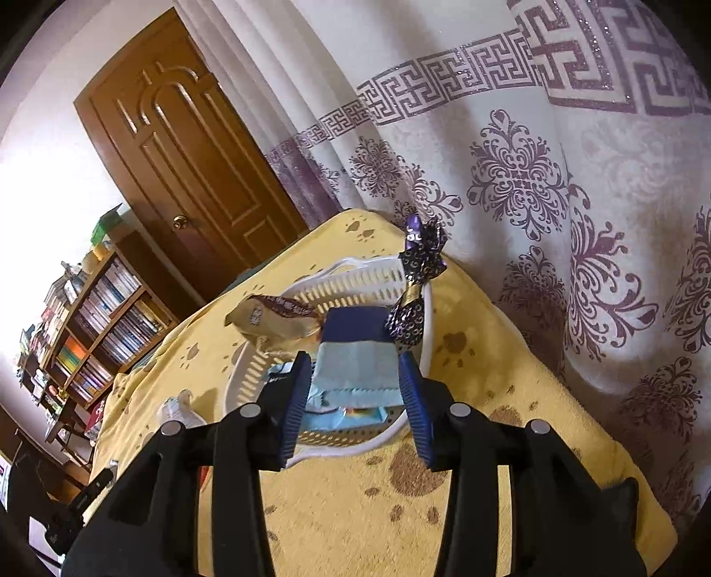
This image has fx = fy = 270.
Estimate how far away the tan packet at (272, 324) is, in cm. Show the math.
Actual size ~ 5.1 cm
Endpoints: (269, 353), (276, 296)
Size in pixels = sqrt((276 - 269)**2 + (353 - 296)**2) = 57 px
Distance from the camera = focal length * actual size / size in pixels = 270 * 5.1 / 57 = 24.2 cm
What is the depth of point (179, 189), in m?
1.124
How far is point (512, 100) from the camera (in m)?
0.162
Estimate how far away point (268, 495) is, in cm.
18.4
